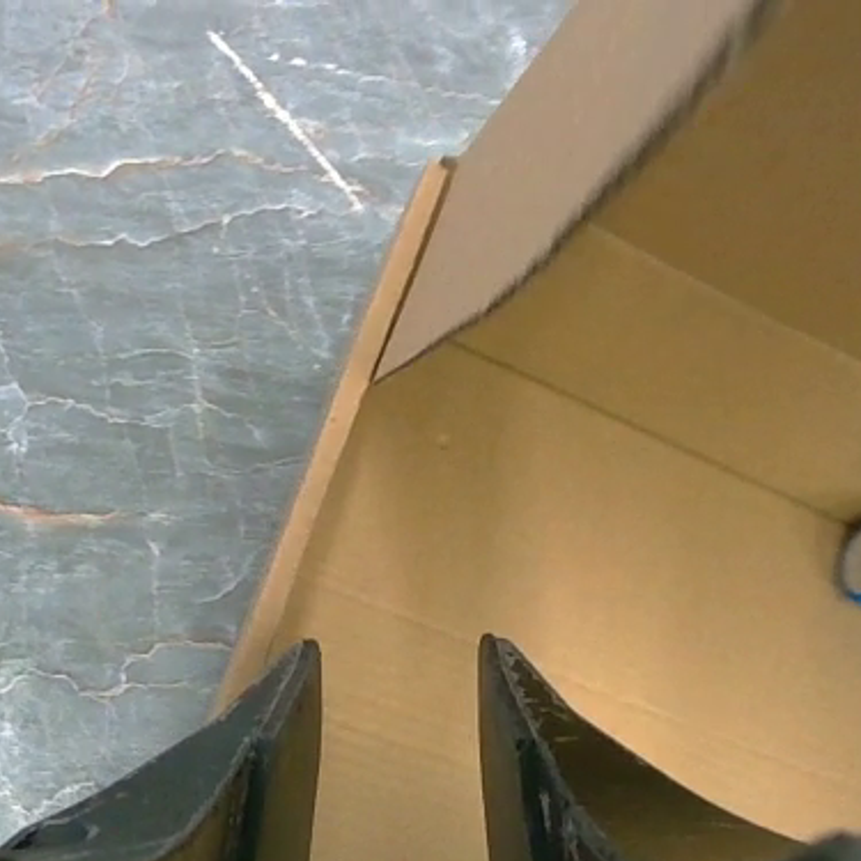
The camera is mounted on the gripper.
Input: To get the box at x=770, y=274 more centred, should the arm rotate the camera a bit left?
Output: no
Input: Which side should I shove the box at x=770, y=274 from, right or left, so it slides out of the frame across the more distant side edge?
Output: right
